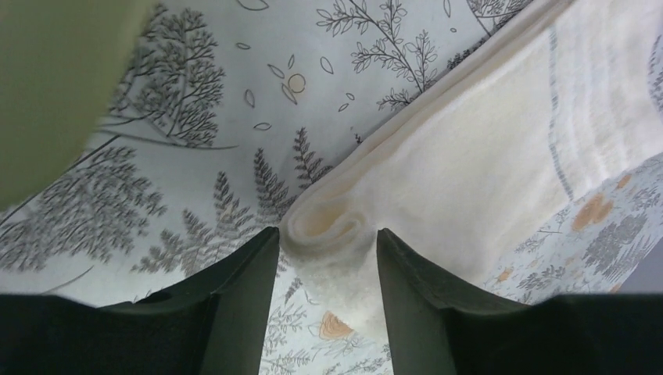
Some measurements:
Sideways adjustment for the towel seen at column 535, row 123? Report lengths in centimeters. 12.6 centimeters right, more or less.
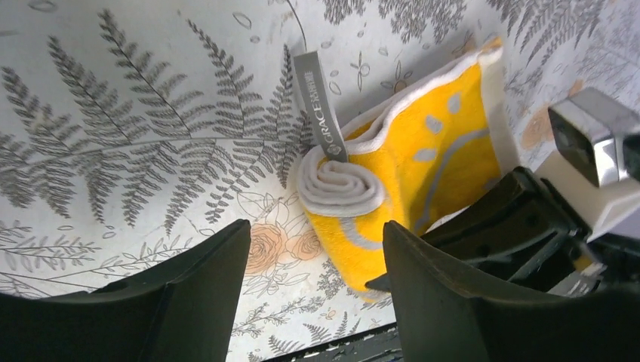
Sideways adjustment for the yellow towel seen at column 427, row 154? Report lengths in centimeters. 7.4 centimeters right, more or less.
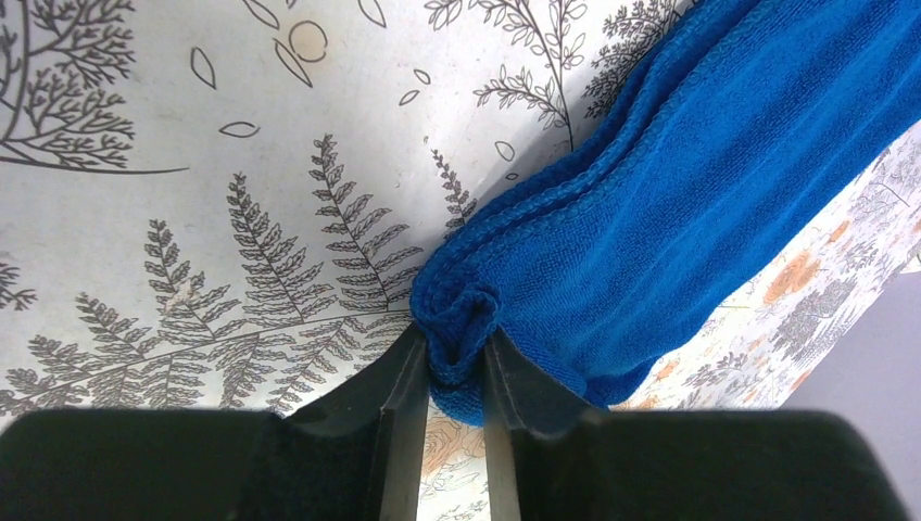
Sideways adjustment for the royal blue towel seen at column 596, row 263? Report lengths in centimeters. 5.0 centimeters right, more or less.
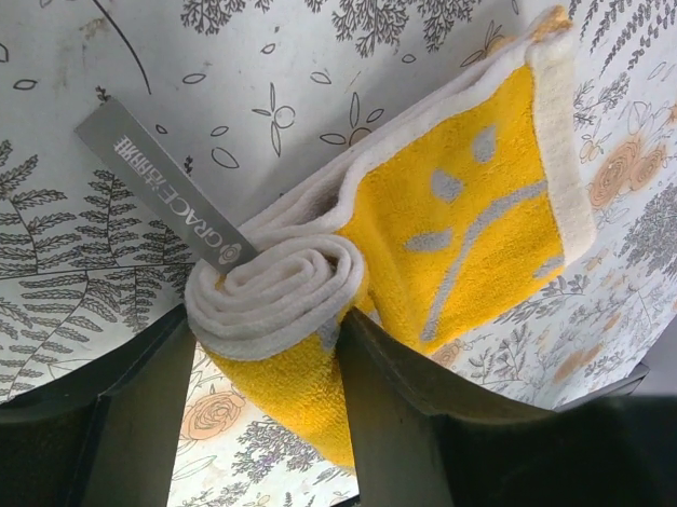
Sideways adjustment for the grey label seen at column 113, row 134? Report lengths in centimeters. 3.5 centimeters left, more or less.
